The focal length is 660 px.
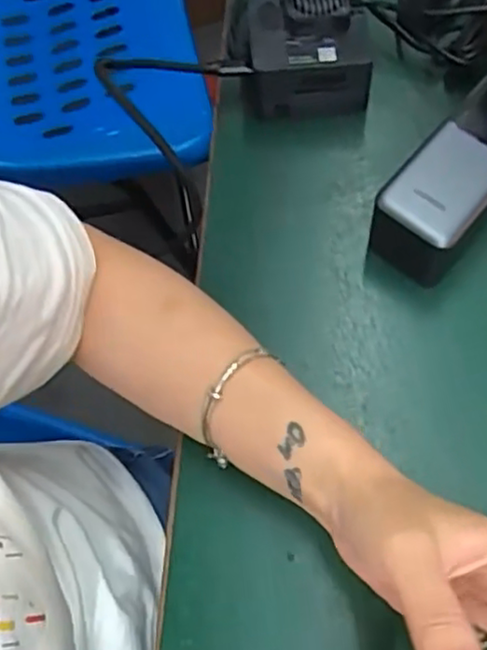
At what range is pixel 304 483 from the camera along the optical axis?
0.972 feet

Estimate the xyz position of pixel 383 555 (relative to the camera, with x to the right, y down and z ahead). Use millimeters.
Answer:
(52, 83, 229)

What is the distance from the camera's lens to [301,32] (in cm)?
42.6

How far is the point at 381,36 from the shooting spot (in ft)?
1.498

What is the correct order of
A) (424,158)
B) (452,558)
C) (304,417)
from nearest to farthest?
(452,558)
(304,417)
(424,158)

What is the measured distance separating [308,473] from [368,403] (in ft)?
0.309

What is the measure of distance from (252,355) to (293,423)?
0.147 feet

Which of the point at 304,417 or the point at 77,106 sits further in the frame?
the point at 77,106

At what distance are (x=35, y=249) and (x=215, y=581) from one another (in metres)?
0.189

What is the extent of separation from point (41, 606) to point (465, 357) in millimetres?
274

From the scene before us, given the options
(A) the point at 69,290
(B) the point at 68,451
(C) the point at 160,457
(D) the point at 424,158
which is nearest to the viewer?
(A) the point at 69,290

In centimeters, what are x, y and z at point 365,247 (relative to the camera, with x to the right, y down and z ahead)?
(8.0, -4.9, 41.5)

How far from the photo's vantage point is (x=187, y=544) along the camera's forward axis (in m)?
0.351

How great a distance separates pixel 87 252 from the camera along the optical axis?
35.6cm

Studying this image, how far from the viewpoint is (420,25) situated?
0.459 m

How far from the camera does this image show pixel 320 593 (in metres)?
0.336

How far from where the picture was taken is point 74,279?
0.345 m

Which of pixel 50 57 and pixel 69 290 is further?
pixel 50 57

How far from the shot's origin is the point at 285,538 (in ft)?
1.140

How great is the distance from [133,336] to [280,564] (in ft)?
0.463

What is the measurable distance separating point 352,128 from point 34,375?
26.8 cm

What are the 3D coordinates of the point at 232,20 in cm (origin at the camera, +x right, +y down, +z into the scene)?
(-0.3, -21.7, 48.6)

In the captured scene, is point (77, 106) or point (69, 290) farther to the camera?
point (77, 106)
